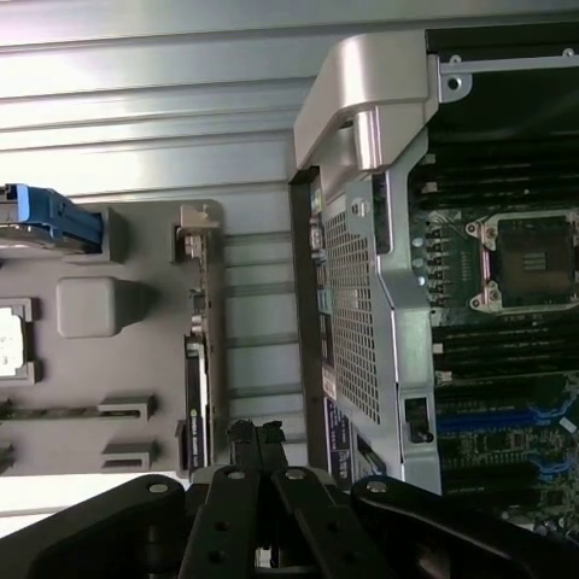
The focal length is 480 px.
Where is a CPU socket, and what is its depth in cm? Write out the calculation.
Pixel: (536, 256)
Endpoints: (528, 212), (533, 310)
Apparent size = √((533 − 528)² + (310 − 212)²) = 98 px
Real size ≈ 7.3 cm
Depth = focal length × real size ÷ apparent size = 480 × 7.3 ÷ 98 = 35.8 cm
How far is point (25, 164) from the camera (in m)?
0.37
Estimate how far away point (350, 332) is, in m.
0.27
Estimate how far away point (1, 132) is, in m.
0.37
